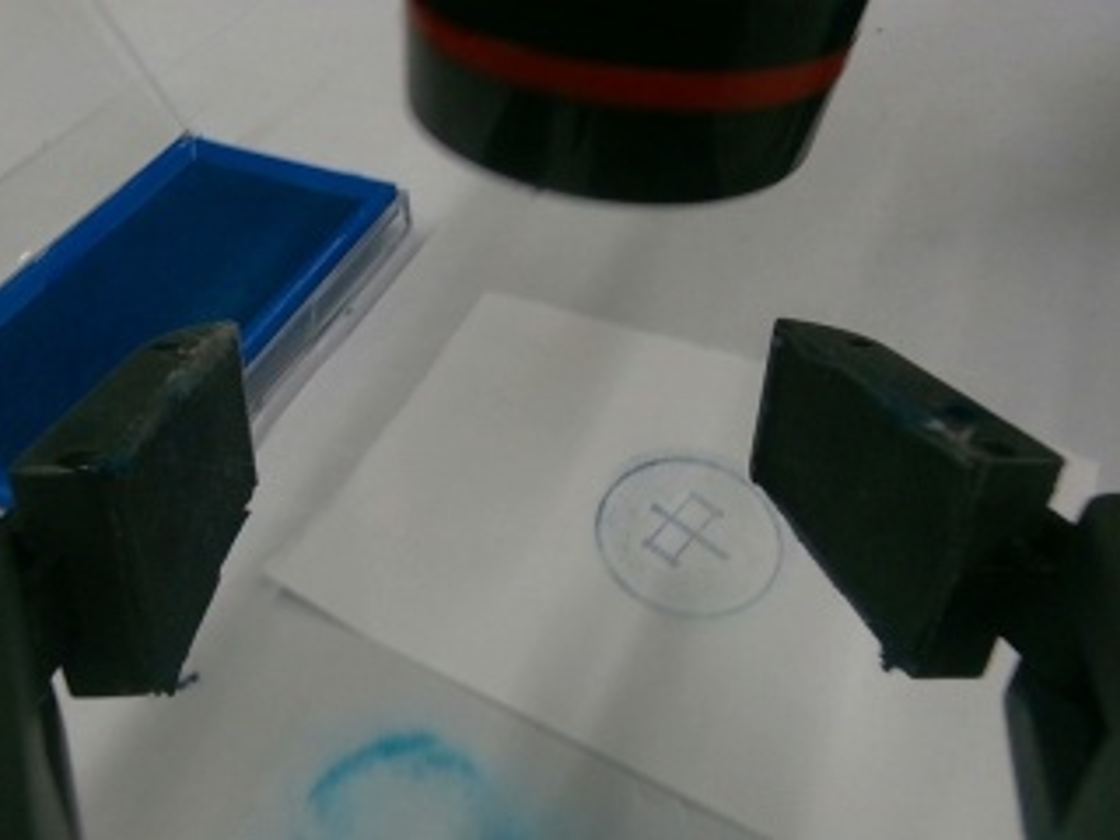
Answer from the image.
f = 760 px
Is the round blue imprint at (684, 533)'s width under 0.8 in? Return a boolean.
False
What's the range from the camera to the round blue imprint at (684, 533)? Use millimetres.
166 mm
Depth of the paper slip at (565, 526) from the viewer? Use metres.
0.170 m
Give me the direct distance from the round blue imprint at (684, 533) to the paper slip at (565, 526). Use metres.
0.026 m
